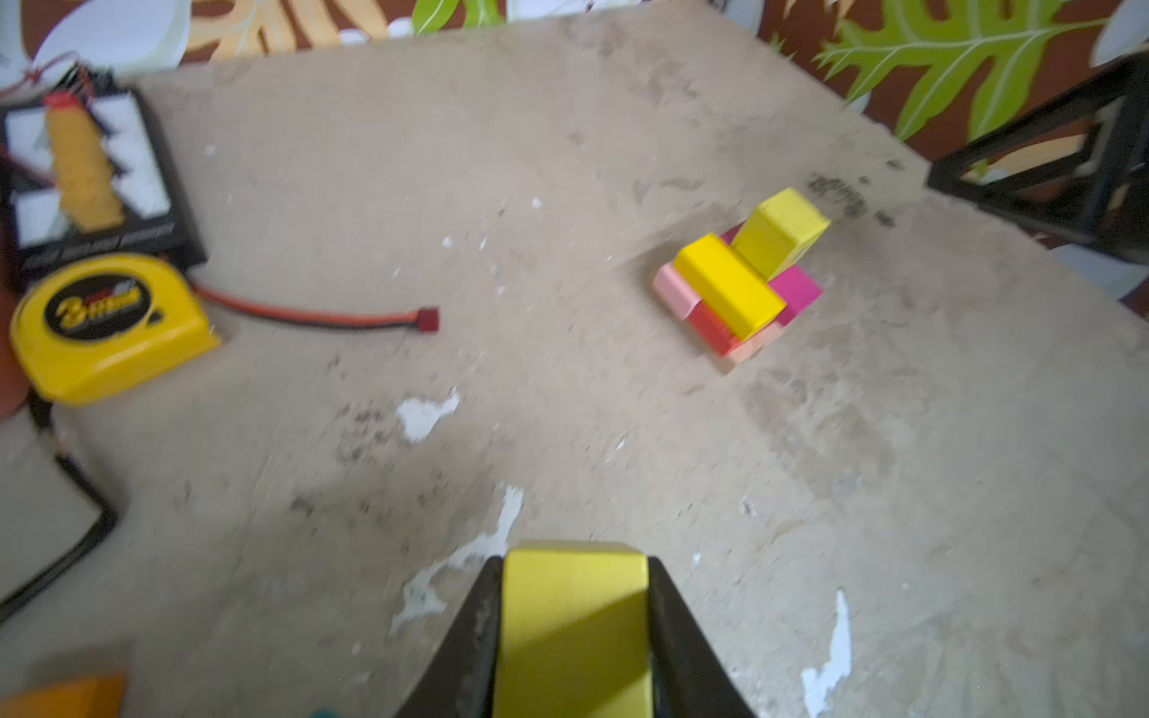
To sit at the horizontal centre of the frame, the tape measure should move right.
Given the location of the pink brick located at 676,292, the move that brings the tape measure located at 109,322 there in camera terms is 10.1 inches right, 0.8 inches up and 2.5 inches forward.
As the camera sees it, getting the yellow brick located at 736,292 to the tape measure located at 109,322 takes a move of 11.2 inches left, 0.7 inches down and 1.8 inches back.
